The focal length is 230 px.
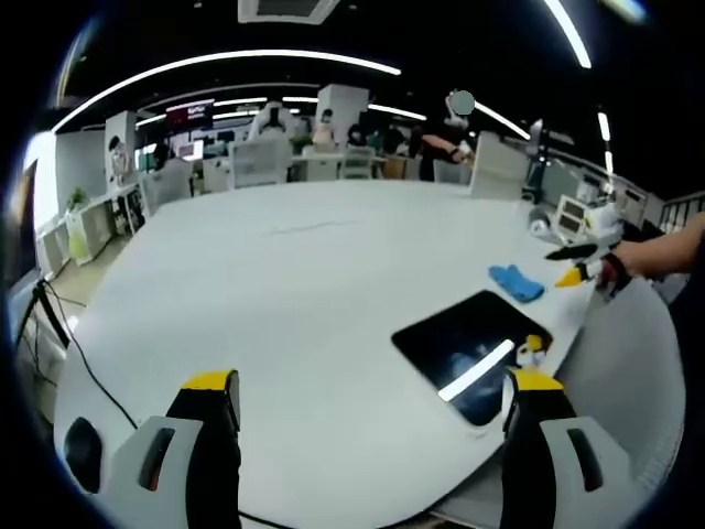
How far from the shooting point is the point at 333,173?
10.825 feet

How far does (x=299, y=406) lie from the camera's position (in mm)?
190

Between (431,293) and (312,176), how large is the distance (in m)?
3.277

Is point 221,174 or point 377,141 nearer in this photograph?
point 221,174

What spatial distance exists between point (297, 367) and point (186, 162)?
7.465ft

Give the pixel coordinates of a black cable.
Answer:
[83, 355]

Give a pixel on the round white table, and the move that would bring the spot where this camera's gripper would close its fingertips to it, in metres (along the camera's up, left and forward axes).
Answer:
[285,287], offset (0.022, 0.121, 0.229)

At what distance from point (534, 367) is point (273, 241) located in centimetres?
53.8

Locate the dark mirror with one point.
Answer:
(467, 347)

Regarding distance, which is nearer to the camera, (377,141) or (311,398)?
(311,398)

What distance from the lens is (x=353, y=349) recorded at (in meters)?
0.260

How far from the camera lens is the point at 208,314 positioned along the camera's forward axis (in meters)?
0.278

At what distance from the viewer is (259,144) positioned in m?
1.705

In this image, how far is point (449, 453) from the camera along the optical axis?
0.151 metres

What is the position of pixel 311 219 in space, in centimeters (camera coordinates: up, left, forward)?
(13.6, 14.8, 63.0)

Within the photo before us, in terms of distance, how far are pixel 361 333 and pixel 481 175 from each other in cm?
125.4

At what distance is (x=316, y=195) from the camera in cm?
87.8

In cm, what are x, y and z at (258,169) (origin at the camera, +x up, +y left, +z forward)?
(89.0, 94.9, 180.4)

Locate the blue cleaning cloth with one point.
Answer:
(516, 282)

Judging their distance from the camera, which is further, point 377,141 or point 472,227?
point 377,141

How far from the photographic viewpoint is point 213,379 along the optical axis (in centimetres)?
8.3
